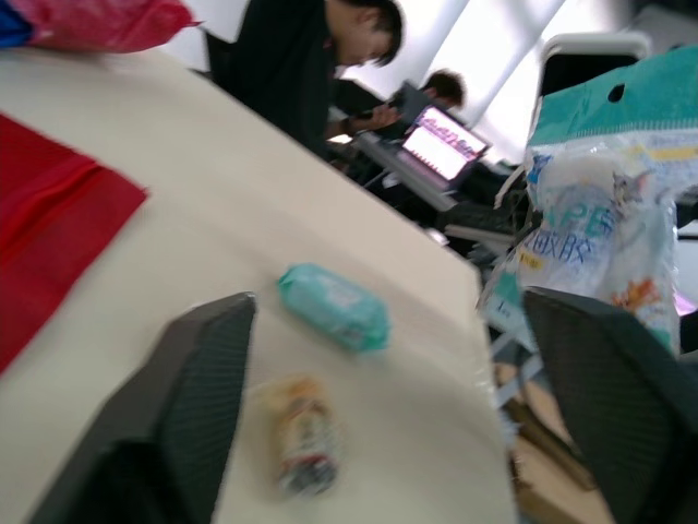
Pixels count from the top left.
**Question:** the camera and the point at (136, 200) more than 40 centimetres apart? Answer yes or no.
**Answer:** no

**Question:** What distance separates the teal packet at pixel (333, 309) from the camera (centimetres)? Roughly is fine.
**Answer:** 30 centimetres

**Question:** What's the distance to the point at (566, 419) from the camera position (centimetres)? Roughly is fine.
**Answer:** 8 centimetres

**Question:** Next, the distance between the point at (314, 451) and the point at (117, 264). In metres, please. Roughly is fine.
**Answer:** 0.15 metres

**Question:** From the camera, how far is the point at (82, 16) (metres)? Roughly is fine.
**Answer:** 0.41 metres

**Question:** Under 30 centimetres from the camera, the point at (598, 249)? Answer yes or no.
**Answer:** yes

